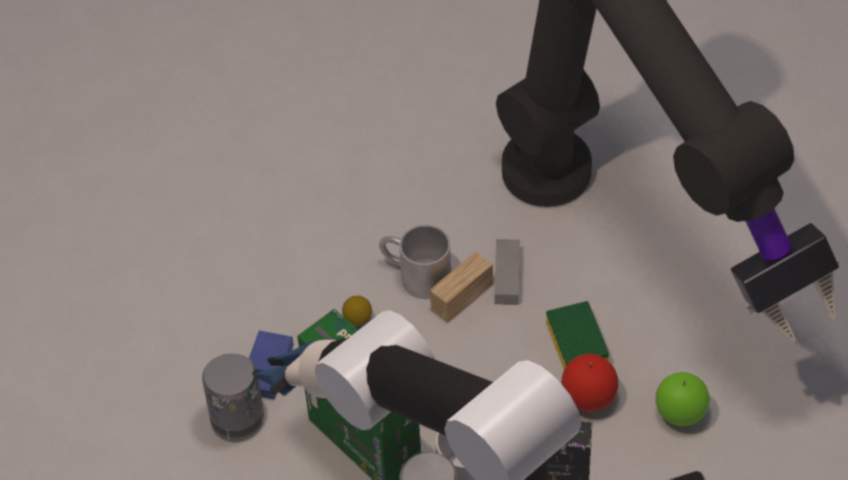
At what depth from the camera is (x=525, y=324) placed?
3.006 metres

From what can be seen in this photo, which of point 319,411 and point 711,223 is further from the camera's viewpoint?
point 711,223

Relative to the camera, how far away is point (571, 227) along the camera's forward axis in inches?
122.43

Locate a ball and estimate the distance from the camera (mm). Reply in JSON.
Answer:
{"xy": [357, 310], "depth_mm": 2983}

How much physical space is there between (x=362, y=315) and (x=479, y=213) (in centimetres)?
26.5

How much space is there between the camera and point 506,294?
3.009 meters

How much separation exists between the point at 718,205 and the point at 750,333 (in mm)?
406

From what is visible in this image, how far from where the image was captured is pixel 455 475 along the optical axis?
273.2 cm

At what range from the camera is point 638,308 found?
301.7 centimetres

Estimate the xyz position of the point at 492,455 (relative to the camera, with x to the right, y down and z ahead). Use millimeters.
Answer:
(67, 211, 2095)

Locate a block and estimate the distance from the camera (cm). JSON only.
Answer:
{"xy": [507, 271], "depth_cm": 303.4}

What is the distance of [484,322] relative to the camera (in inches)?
118.53

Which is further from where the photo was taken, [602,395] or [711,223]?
[711,223]

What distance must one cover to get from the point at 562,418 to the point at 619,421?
79.3 cm

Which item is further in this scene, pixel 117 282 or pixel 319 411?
pixel 117 282

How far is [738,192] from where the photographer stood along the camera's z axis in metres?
2.605

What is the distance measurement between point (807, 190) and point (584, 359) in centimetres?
48.9

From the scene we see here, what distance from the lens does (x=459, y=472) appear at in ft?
9.106

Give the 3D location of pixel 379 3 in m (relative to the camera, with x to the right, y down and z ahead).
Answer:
(-0.071, -0.376, 3.400)
